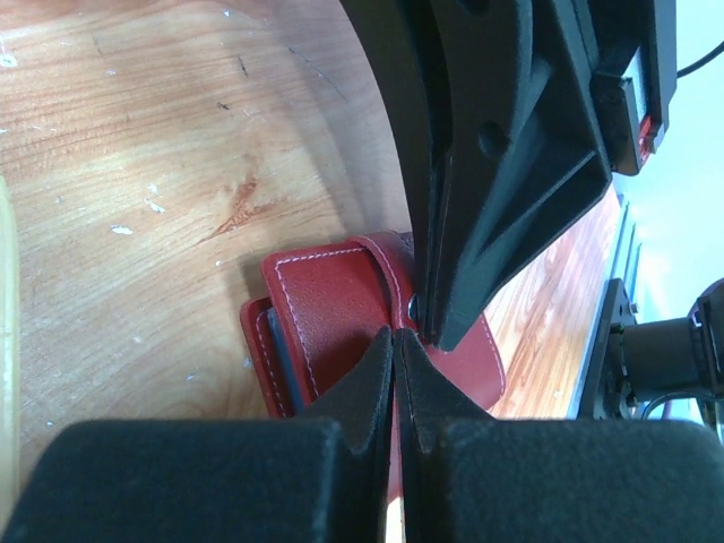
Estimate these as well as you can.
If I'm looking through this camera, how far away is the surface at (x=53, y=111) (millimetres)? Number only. 112
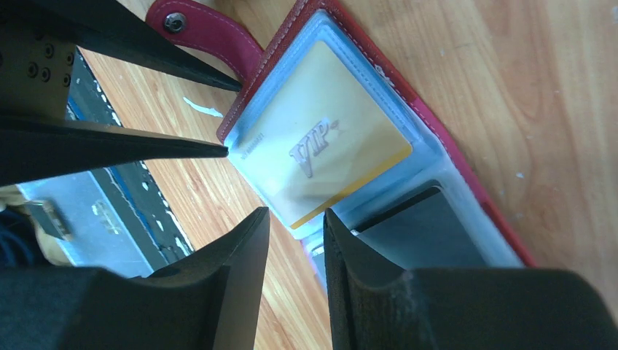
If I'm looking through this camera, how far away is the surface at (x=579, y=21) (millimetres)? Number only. 83
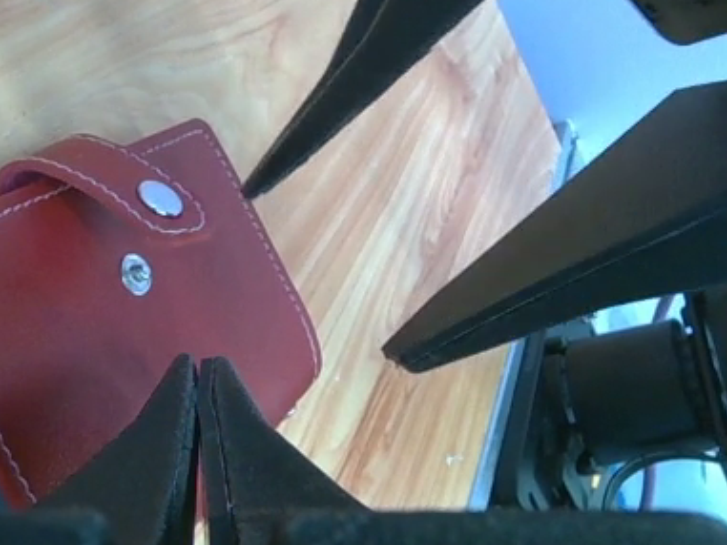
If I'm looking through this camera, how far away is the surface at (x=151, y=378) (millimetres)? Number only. 162
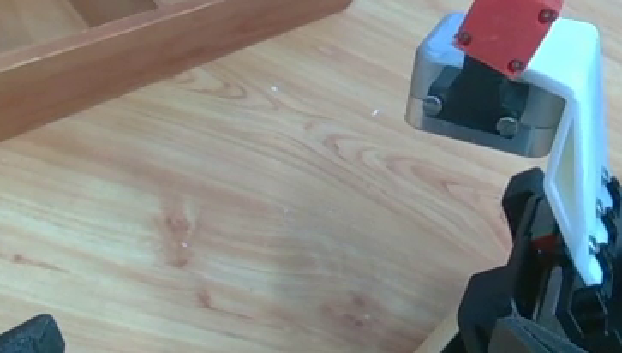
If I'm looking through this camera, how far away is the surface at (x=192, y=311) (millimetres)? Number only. 301
